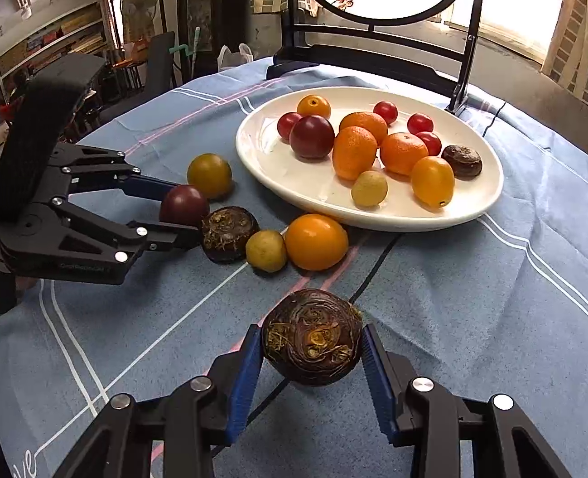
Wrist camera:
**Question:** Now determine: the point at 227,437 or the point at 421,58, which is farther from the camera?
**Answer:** point at 421,58

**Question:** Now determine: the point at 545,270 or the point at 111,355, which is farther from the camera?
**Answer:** point at 545,270

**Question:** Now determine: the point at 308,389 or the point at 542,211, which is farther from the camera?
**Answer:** point at 542,211

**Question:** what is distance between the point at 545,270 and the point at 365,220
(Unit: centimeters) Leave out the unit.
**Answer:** 17.4

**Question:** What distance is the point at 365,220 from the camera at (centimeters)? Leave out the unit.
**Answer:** 16.2

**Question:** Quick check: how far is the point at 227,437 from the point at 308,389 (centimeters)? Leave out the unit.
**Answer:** 7.7

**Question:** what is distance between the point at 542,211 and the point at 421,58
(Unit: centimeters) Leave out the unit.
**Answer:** 98.6

